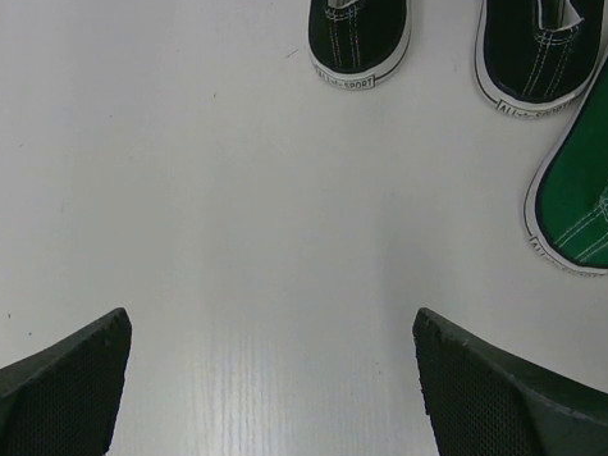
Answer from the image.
If the robot moves its gripper to the left, does the gripper head away from the green shoe at (606, 197)?
Options: Yes | No
-> Yes
When the black canvas sneaker at (359, 14) is moved to the green shoe at (606, 197), does it go right or left in the photo?
Options: left | right
-> right
Which vertical direction in the image is the black canvas sneaker at (359, 14) from the green shoe at (606, 197)? Answer up or down.
Options: up | down
-> up
